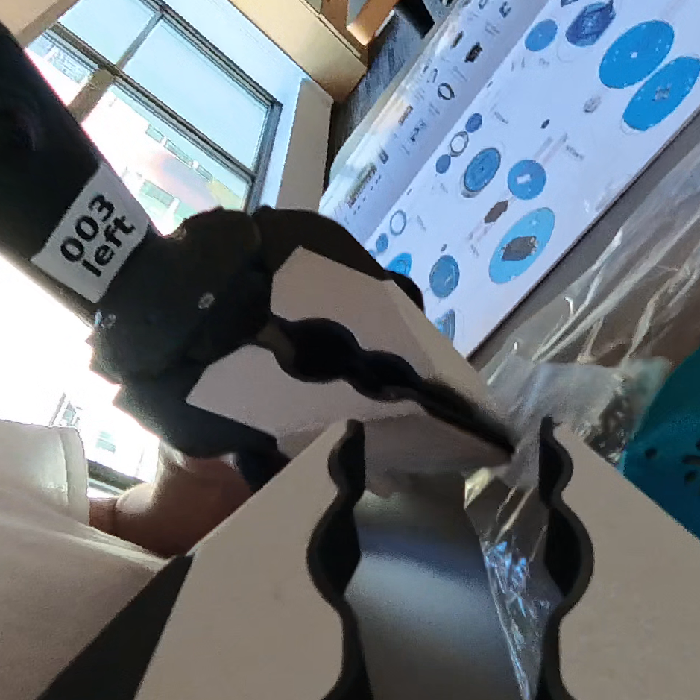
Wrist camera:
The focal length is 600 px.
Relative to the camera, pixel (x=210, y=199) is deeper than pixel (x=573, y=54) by 134.2 in.
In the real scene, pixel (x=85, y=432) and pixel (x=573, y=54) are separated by 88.2 in, point to point.
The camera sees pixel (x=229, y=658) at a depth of 2.9 in.
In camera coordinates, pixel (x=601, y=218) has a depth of 9.9 in.
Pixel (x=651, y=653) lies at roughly 2.5 in from the camera.
